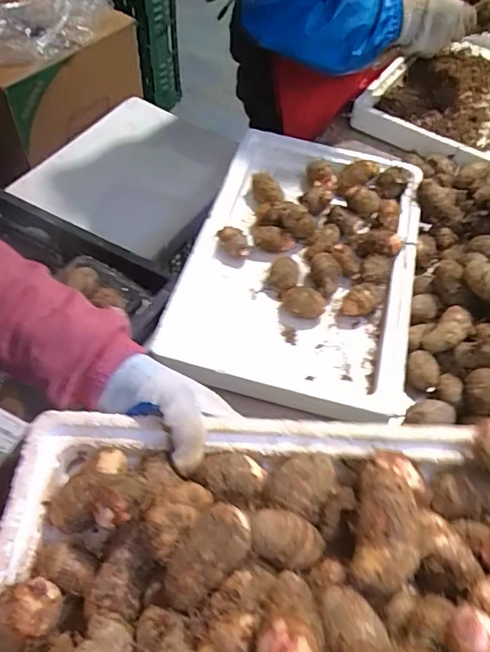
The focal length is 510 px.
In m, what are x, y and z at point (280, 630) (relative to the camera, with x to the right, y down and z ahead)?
(0.018, 0.157, 0.264)

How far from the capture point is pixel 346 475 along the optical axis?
1.299 ft

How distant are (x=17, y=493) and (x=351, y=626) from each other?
0.245 meters

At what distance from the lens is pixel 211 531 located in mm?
308

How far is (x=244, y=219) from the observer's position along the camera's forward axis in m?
0.803

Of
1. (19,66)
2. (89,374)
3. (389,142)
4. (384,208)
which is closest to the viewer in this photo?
(89,374)

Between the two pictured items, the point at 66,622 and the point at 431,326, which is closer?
the point at 66,622

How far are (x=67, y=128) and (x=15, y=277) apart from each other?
5.832 feet

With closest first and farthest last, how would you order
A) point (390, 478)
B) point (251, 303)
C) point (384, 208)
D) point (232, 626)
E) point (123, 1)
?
point (232, 626) < point (390, 478) < point (251, 303) < point (384, 208) < point (123, 1)

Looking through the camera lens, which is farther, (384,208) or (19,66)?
(19,66)

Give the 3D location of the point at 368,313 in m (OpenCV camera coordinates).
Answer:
(0.169, -0.017, 0.703)

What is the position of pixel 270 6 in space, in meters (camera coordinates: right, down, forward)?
(0.041, -0.524, 0.838)

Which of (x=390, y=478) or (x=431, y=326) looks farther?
(x=431, y=326)

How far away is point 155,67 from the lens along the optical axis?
97.80 inches

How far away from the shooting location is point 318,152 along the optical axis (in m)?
0.900

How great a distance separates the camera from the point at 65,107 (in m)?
1.952

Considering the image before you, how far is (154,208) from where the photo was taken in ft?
3.713

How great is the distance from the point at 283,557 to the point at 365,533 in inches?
2.20

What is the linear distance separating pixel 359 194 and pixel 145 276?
34.2cm

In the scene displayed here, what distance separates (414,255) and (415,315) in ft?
0.331

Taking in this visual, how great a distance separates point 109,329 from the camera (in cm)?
42.9

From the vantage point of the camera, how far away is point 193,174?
120.2 centimetres

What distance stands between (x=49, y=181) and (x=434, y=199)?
83.1 cm
